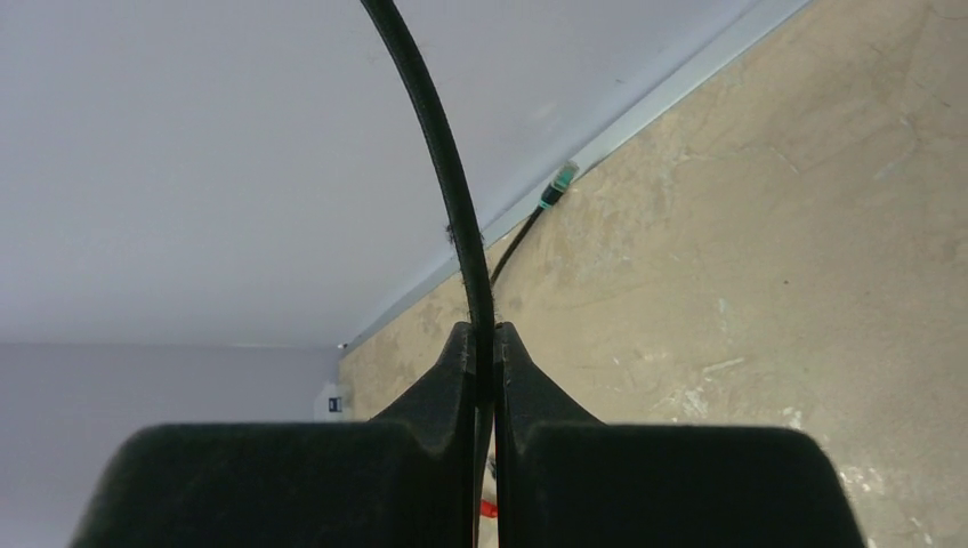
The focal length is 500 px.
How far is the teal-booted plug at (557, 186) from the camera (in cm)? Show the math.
Real span ≈ 4.6 cm
Edges: (542, 208), (574, 164)
Span in the image = √((574 - 542)² + (208 - 164)²) = 54 px
Depth = focal length × real span / span in the image = 500 × 4.6 / 54 = 42.6 cm
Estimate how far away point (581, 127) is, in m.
0.38
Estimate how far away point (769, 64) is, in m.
0.25
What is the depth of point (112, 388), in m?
0.88
